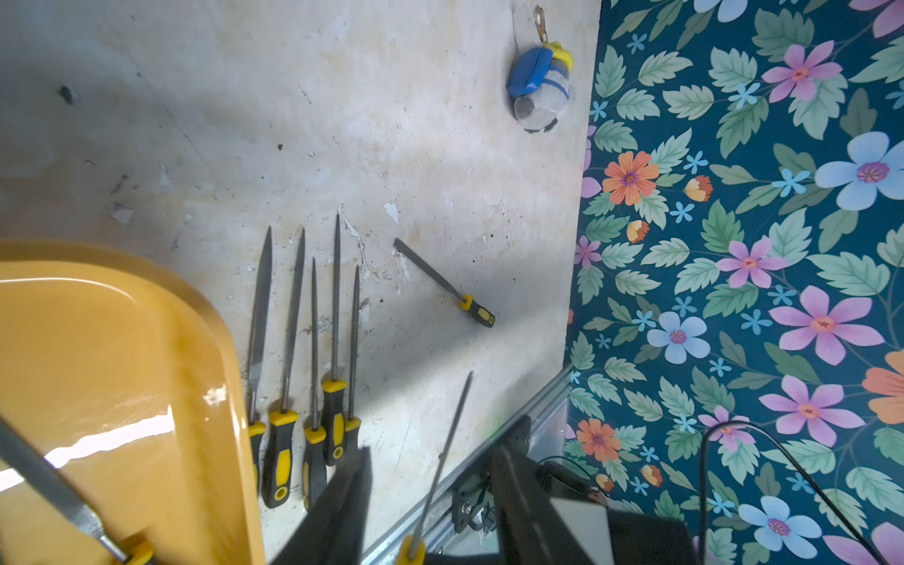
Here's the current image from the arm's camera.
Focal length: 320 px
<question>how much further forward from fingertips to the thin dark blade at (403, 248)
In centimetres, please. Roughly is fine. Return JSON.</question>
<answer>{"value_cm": 20}</answer>
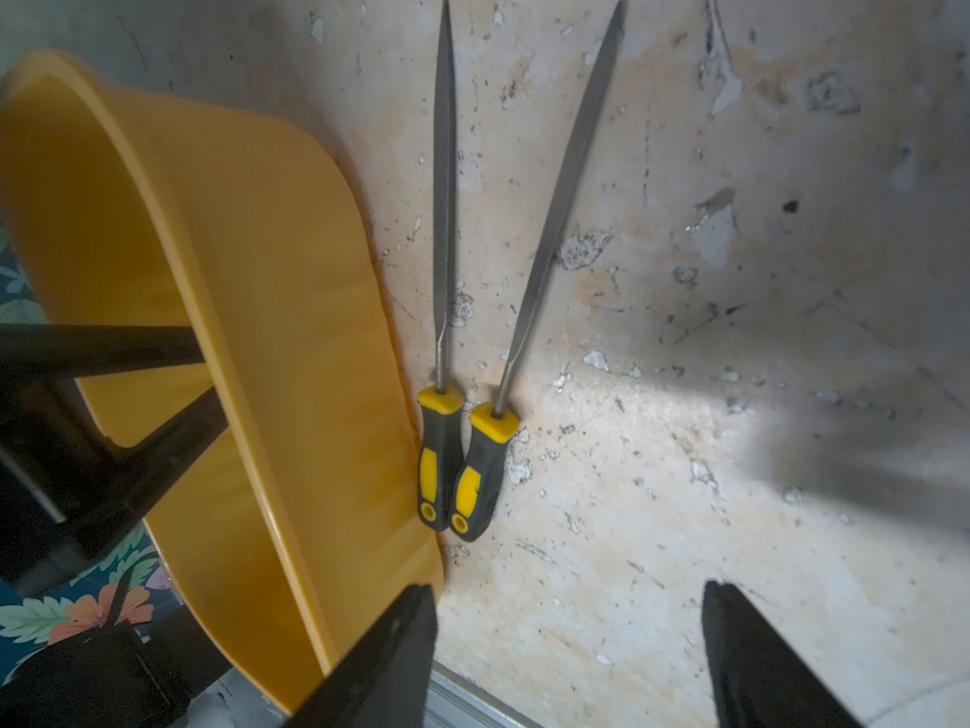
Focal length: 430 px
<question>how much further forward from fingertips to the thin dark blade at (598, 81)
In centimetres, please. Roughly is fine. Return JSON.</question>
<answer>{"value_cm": 6}</answer>
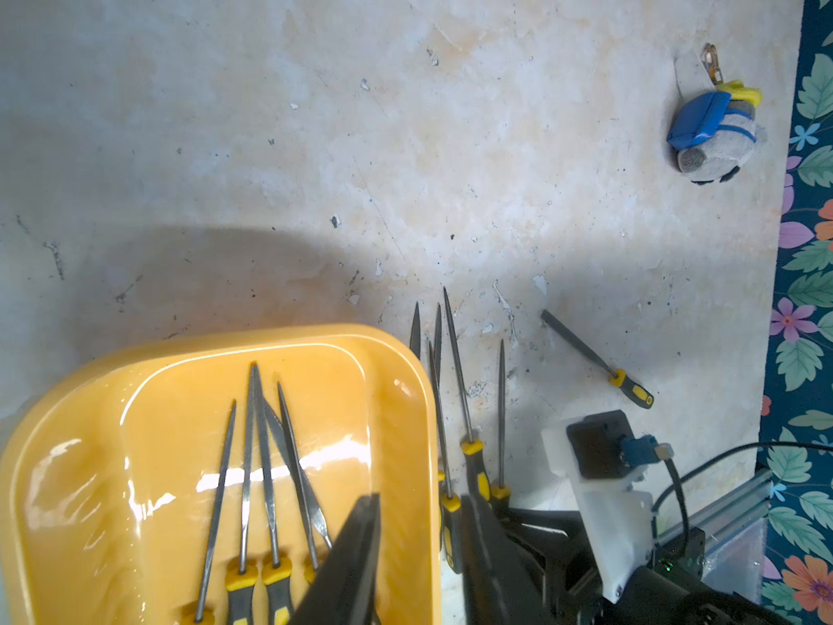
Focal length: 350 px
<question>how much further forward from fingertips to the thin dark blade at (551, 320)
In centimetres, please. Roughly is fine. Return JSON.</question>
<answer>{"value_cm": 21}</answer>
